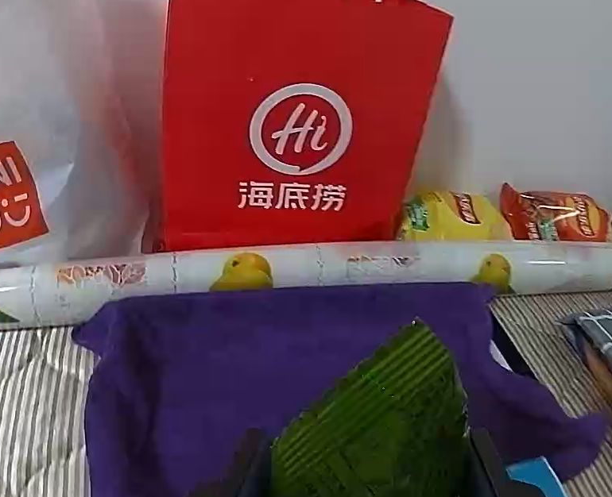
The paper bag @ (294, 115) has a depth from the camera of 39 centimetres.
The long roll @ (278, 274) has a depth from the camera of 41 centimetres.
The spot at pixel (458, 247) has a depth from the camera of 46 centimetres.
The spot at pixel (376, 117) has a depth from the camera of 40 centimetres.
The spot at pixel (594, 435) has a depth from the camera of 30 centimetres.
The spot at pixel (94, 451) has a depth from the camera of 26 centimetres.
